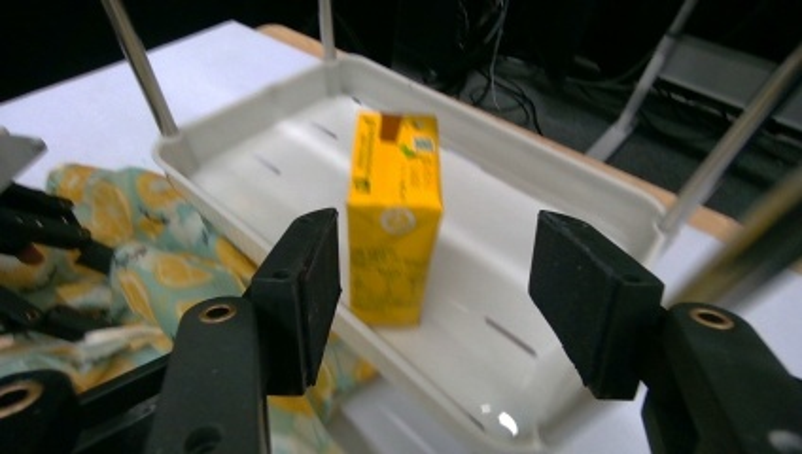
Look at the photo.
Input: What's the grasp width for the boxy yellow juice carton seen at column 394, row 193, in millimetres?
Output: 38 mm
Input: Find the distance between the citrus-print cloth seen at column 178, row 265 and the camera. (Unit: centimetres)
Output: 22.2 cm
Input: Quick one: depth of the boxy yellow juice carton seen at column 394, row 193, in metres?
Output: 0.172 m
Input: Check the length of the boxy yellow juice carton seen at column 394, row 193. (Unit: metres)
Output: 0.115 m
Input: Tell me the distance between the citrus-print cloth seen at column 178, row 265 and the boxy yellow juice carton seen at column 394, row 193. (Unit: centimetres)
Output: 13.3 cm
